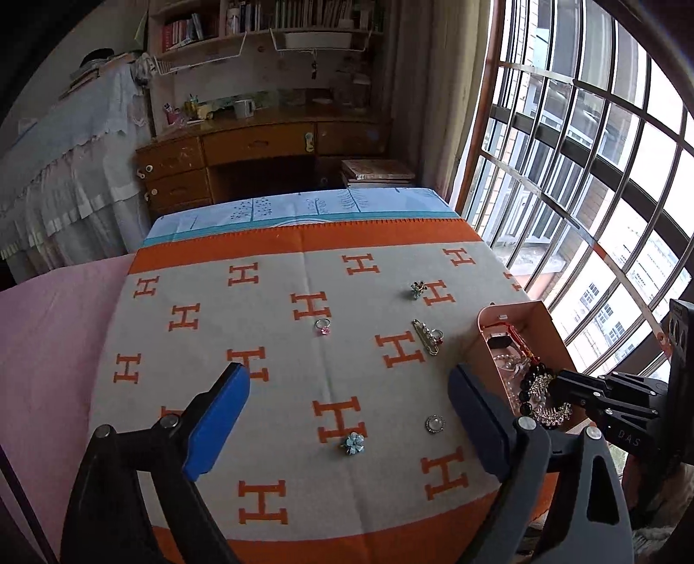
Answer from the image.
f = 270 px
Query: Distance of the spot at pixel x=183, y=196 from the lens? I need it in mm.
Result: About 1033 millimetres.
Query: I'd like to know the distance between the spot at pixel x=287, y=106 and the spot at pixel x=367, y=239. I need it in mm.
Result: About 1269 millimetres.
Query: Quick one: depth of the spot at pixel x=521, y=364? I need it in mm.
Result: About 254 millimetres.
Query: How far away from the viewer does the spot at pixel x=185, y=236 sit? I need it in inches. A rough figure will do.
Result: About 17 inches.
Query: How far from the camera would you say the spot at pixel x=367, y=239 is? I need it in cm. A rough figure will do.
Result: About 44 centimetres.
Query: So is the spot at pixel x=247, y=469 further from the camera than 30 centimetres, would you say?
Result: No.
